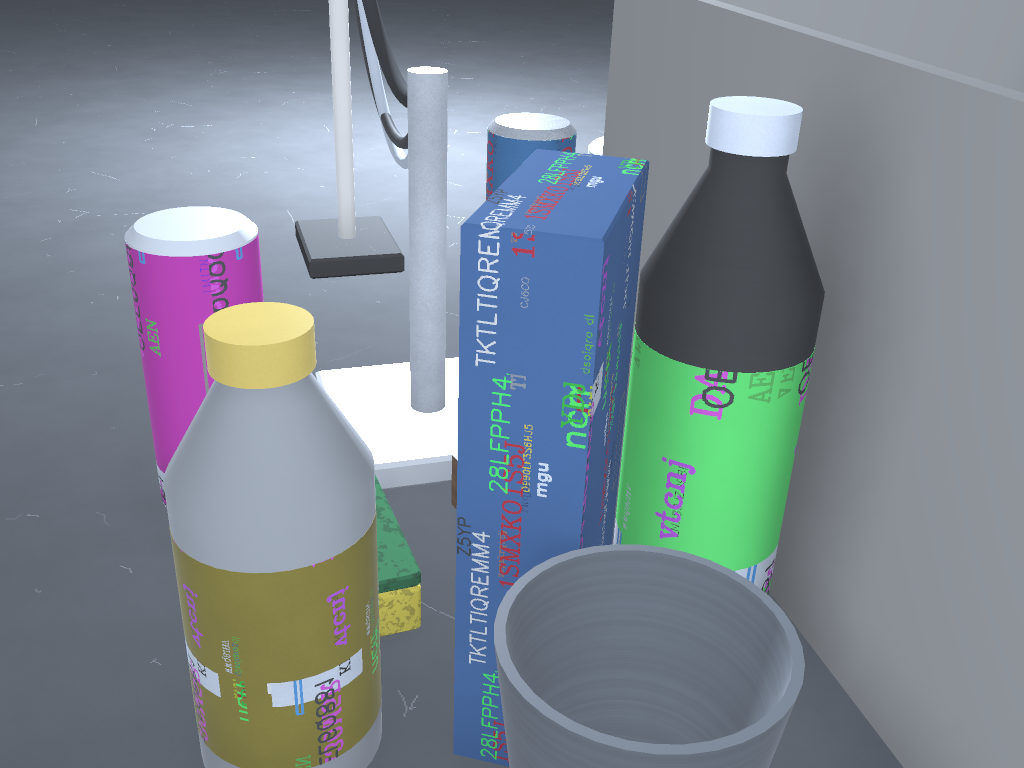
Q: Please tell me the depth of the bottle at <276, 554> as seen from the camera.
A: 285 millimetres.
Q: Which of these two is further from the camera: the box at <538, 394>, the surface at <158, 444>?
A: The surface at <158, 444>.
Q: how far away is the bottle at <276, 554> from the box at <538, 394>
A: 85 millimetres.
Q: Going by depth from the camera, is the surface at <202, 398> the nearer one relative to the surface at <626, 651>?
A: No.
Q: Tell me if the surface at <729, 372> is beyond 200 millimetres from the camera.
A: Yes.
